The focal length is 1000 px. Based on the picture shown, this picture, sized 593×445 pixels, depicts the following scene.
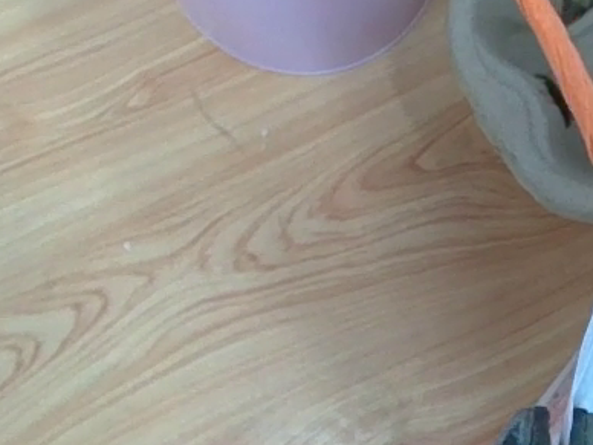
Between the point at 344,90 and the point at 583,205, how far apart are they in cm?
11.6

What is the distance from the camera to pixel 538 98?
329 mm

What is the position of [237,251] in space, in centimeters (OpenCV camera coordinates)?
(-2.0, 1.2, 39.6)

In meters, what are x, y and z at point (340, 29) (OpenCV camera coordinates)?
(0.017, -0.065, 0.353)

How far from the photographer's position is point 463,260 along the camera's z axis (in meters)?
0.38

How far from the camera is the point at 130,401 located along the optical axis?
0.40 m

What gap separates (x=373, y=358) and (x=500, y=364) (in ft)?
0.16

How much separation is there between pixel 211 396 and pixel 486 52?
166 mm

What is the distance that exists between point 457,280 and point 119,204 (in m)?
0.13

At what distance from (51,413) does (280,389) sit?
84 mm

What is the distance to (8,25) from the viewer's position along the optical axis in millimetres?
414

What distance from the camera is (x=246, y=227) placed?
1.300ft

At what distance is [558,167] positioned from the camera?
1.054 feet

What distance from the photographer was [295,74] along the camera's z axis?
1.300 ft

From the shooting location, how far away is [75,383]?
1.308 ft

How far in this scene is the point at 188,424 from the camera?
0.39 metres

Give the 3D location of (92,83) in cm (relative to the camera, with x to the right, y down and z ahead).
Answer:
(-7.2, -5.1, 40.9)

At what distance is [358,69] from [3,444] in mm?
192
